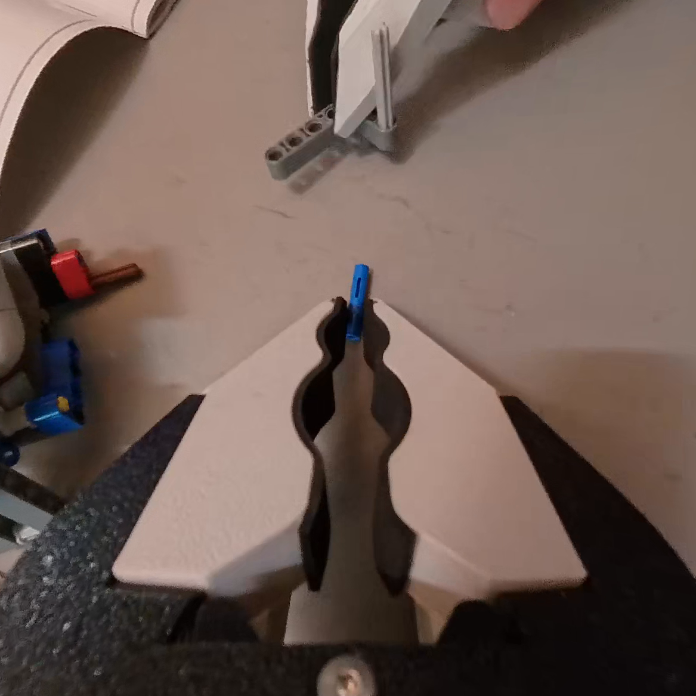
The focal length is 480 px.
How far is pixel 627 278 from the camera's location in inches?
5.79

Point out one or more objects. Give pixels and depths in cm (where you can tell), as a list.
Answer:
- small blue pin (358, 298)
- grey axle (383, 82): 13.5 cm

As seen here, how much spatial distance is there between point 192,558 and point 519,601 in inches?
1.74

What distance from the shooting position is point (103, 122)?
18.7 cm

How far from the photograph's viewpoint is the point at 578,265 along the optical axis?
0.492 ft

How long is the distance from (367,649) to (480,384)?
0.062m

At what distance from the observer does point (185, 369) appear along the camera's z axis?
0.514 ft

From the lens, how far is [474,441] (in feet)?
0.280

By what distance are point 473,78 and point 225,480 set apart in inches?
6.43

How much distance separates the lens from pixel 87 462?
0.153 meters

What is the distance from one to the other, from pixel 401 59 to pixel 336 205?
1.86 inches

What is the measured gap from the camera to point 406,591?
74mm

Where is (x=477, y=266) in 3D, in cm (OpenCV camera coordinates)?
(4.2, -2.5, 15.4)

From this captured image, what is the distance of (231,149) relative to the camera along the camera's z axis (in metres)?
0.177

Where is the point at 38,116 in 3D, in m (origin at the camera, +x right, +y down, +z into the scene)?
(-0.121, -0.090, 0.191)
